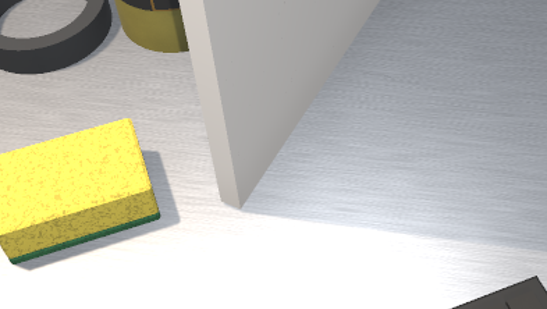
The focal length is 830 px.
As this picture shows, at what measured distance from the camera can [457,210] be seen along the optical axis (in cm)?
50.0

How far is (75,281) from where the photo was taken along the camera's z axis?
0.490 metres

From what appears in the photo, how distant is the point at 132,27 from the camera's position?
59.5 centimetres

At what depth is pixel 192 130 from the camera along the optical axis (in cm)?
55.5

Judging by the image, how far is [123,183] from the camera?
48.8cm

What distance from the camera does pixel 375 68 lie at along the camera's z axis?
57.8 cm

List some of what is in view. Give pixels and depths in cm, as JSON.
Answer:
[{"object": "sponge", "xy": [68, 191], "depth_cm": 48.8}]

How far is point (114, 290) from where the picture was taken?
1.589 ft

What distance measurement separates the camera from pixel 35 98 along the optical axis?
1.913 feet
